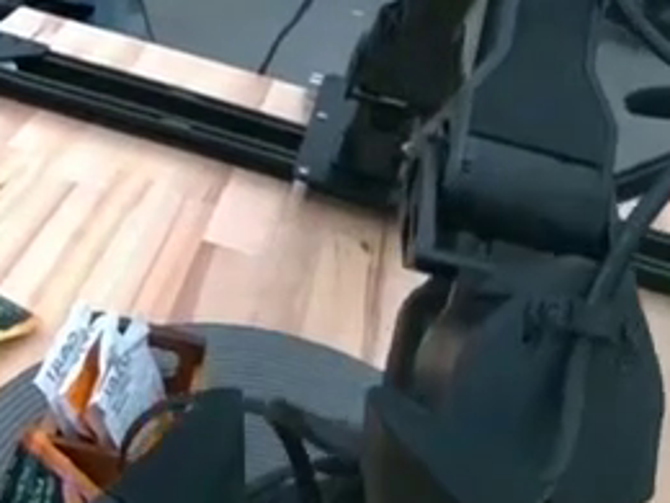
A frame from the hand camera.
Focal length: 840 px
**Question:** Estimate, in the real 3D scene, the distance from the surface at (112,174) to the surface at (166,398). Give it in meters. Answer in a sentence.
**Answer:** The estimated distance from the surface at (166,398) to the surface at (112,174) is 0.279 m.

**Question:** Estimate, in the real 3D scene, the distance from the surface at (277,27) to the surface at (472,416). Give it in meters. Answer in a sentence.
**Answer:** The estimated distance from the surface at (472,416) to the surface at (277,27) is 2.975 m.

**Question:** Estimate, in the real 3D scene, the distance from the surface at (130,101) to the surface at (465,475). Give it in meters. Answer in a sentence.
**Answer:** The estimated distance from the surface at (465,475) to the surface at (130,101) is 0.726 m.

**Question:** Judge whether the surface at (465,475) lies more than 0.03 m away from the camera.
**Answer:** Yes.

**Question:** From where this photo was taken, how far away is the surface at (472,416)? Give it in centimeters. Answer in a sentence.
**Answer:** From where the picture was taken, the surface at (472,416) is about 24.0 cm away.

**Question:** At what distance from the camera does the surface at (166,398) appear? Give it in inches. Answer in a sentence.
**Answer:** The surface at (166,398) appears at a camera distance of 18.3 in.

